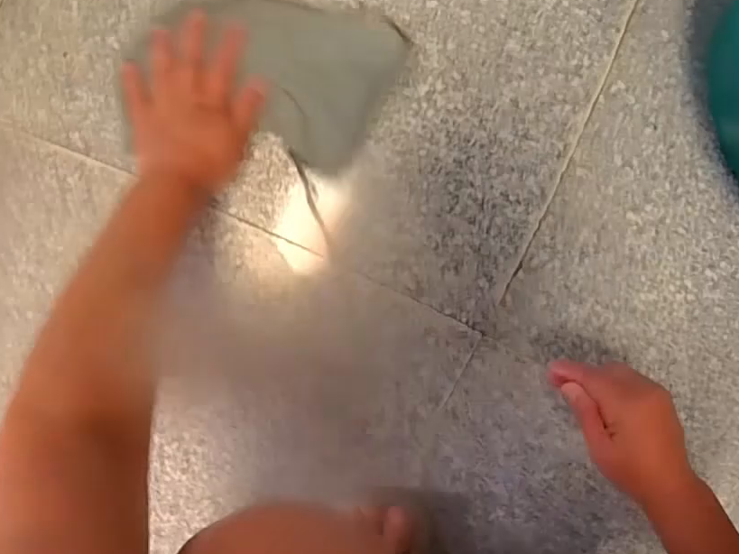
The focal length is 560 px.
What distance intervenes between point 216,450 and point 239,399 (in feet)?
0.204

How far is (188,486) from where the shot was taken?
535mm

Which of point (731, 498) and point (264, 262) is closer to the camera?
point (264, 262)

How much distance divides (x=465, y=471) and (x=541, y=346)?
0.494 ft

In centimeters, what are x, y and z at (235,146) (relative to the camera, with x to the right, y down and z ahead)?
(-11.1, -11.4, 45.8)

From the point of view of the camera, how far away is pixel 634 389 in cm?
41.0

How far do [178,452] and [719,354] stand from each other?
0.604 metres

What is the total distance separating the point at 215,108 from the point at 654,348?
1.594 ft

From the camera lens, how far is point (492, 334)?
522 millimetres

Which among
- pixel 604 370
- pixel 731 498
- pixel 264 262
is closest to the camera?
pixel 604 370

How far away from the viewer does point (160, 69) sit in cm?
46.6

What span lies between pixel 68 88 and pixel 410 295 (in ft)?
1.302

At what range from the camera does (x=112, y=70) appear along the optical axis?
474mm

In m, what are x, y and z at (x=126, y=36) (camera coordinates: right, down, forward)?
(-0.227, -0.245, 0.471)

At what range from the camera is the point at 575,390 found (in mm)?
420

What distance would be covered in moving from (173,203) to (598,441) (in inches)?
14.45

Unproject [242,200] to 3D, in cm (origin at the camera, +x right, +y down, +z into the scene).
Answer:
(-11.3, -7.1, 49.5)

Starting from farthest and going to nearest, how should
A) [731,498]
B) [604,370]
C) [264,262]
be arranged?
[731,498], [264,262], [604,370]

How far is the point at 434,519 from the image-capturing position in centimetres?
54.7

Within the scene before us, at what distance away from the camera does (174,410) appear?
0.523m

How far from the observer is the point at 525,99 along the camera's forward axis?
1.599ft

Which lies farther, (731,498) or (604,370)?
(731,498)
